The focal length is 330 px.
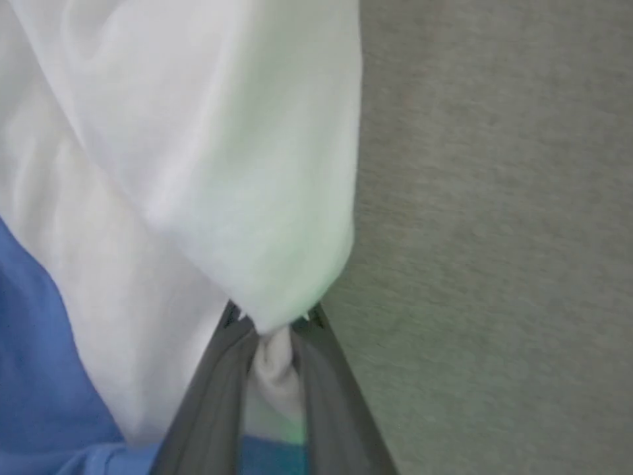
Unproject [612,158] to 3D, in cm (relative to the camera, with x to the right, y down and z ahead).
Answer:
(9.3, -2.5, 11.2)

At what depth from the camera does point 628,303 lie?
0.358 feet

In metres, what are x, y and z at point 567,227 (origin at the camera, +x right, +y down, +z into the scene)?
(0.079, -0.003, 0.112)

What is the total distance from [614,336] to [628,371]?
12mm

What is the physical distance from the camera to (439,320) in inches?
4.41

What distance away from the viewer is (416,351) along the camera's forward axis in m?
0.111

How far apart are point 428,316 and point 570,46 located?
0.323 feet

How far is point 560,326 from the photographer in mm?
110

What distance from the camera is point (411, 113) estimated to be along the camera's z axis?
116mm

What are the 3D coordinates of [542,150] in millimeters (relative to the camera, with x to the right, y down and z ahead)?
(72, -27, 114)

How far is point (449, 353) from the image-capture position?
111 millimetres

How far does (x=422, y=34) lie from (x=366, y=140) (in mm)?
39

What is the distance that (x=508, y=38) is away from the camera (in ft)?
0.382

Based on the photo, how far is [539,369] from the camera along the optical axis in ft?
0.358

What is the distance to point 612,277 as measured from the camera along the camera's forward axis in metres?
0.110

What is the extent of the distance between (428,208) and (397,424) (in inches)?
2.92

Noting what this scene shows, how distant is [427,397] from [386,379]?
14mm

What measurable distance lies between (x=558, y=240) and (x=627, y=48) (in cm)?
6.6
